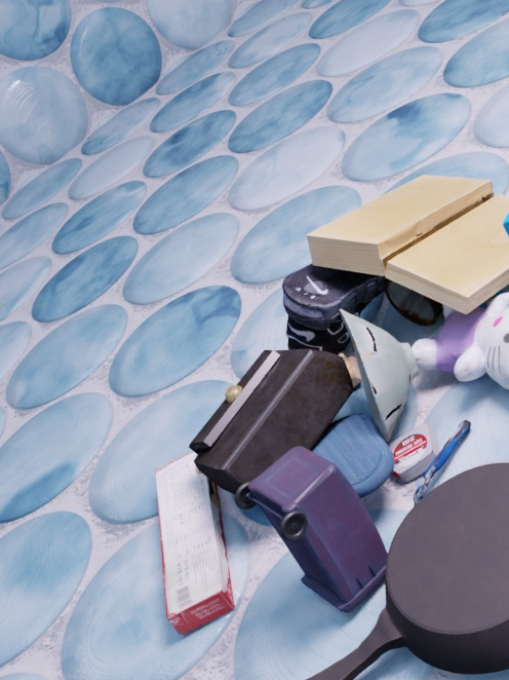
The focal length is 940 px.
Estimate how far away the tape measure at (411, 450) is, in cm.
110.5
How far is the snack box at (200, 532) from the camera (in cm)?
117.6
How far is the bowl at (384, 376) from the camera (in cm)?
113.8
